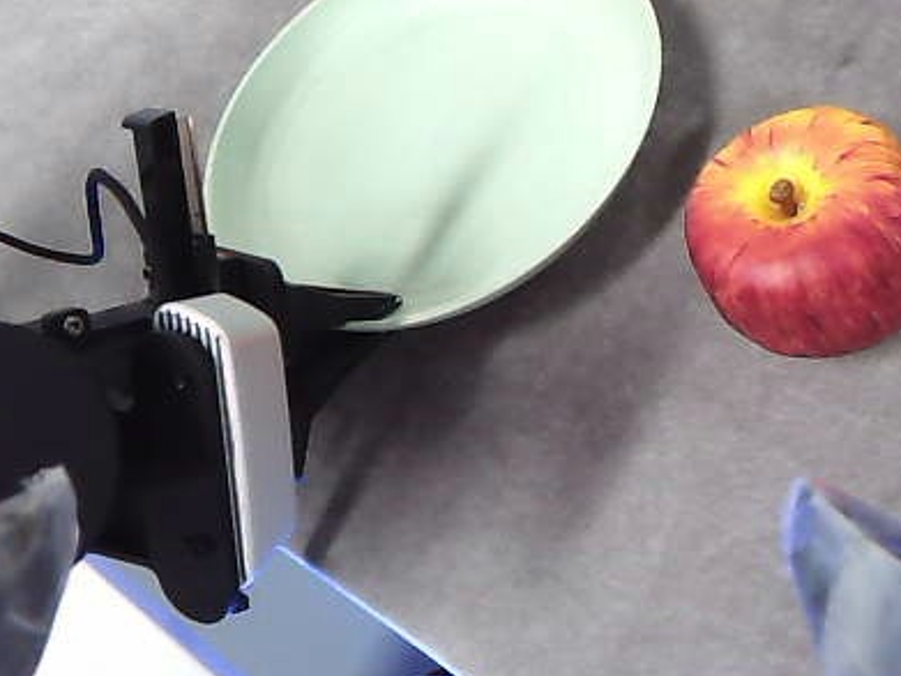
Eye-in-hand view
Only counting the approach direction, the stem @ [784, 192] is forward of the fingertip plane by 17.9 cm.
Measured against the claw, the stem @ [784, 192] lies right.
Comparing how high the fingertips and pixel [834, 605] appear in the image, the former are higher.
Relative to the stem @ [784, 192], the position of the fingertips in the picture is lower.
